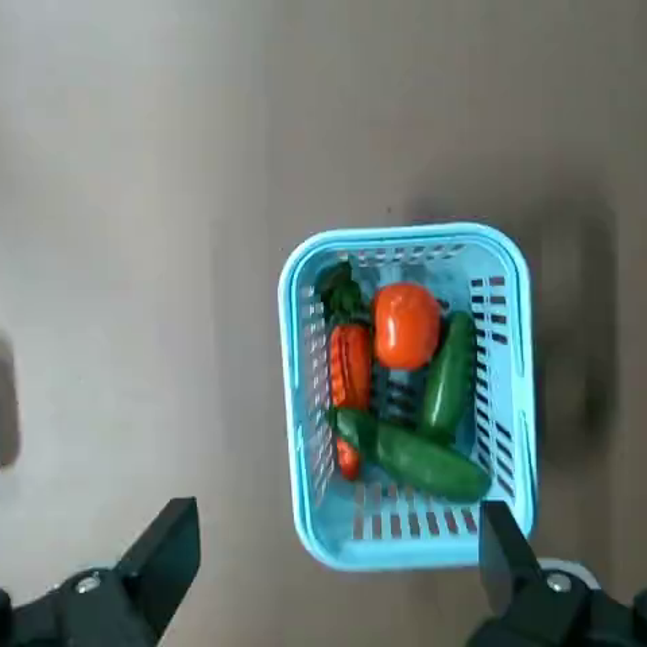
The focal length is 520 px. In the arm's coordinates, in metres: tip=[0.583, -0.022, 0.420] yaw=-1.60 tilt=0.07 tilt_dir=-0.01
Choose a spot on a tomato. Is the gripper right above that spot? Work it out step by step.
Tomato: pixel (403, 324)
Where the gripper would land: (364, 363)
Error right in the picture ~ 0.038 m
Error up in the picture ~ 0.041 m
Picture right, in the arm's axes = (cos(yaw), sin(yaw)) = (cos(-1.60), sin(-1.60)) = (-0.029, -1.000)
Picture up, in the arm's axes = (-sin(yaw), cos(yaw)) = (1.000, -0.029)
Move = error right * picture right + error up * picture up = 0.038 * (-0.029, -1.000) + 0.041 * (1.000, -0.029) = (0.040, -0.039) m
Target = tip + move = (0.583, -0.022) + (0.040, -0.039) = (0.623, -0.061) m
Distance to move = sqrt(0.040**2 + (-0.039)**2) = 0.056 m
Lined up (within 0.02 m)? 0.056 >= 0.02, so no
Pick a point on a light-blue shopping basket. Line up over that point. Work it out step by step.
Light-blue shopping basket: pixel (510, 337)
Where the gripper would land: (364, 363)
Error right in the picture ~ 0.123 m
Error up in the picture ~ 0.032 m
Picture right, in the arm's axes = (cos(yaw), sin(yaw)) = (cos(-1.60), sin(-1.60)) = (-0.029, -1.000)
Picture up, in the arm's axes = (-sin(yaw), cos(yaw)) = (1.000, -0.029)
Move = error right * picture right + error up * picture up = 0.123 * (-0.029, -1.000) + 0.032 * (1.000, -0.029) = (0.028, -0.124) m
Target = tip + move = (0.583, -0.022) + (0.028, -0.124) = (0.611, -0.146) m
Distance to move = sqrt(0.028**2 + (-0.124)**2) = 0.127 m
Lined up before moving (within 0.02 m)? 0.127 >= 0.02, so no
